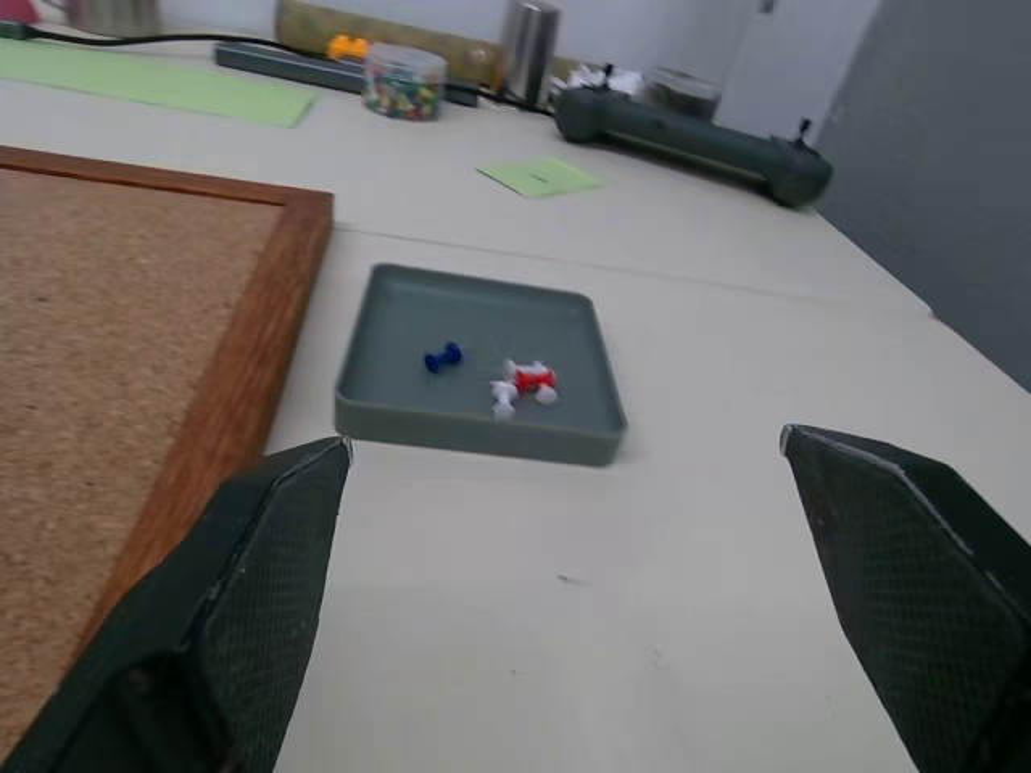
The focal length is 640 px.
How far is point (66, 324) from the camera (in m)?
0.19
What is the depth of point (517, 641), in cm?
15.0
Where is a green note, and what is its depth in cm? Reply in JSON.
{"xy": [538, 177], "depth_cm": 44.8}
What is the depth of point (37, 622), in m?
0.12
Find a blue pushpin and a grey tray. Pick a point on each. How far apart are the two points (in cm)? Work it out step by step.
Blue pushpin: pixel (453, 355), depth ≈ 23.1 cm
Grey tray: pixel (416, 310), depth ≈ 25.3 cm
Gap across the image ≈ 2.5 cm
Depth gap = 25.3 - 23.1 = 2.2 cm
Total distance = √(gap across the image² + depth gap²) = √(2.5² + 2.2²) = 3.3 cm
